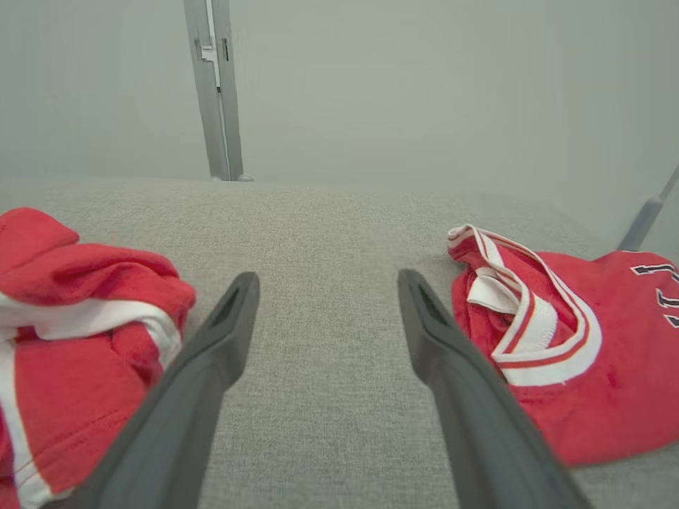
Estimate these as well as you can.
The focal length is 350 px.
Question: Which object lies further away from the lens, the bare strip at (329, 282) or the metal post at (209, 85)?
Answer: The metal post.

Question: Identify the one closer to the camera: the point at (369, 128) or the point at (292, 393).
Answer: The point at (292, 393).

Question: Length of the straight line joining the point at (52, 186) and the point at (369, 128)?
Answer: Approximately 552 mm.

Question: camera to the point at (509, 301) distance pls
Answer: Approximately 232 mm.

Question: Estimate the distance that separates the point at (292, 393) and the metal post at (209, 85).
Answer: Approximately 648 mm.

